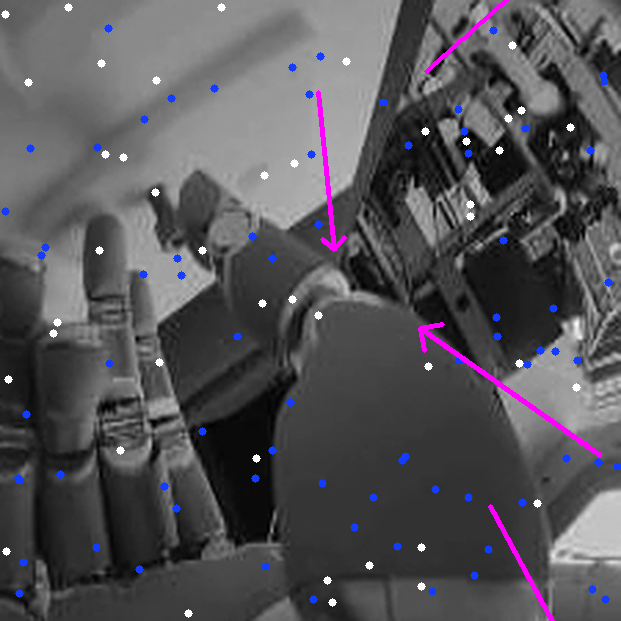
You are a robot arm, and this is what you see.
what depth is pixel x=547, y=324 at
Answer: 42.5 inches.
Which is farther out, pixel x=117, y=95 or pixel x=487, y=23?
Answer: Pixel x=487, y=23.
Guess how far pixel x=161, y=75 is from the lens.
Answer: 3.8 inches.
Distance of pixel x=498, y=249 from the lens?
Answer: 46.4 inches.
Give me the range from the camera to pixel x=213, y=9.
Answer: 3.5 inches.
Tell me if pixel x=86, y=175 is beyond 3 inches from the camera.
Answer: Yep.
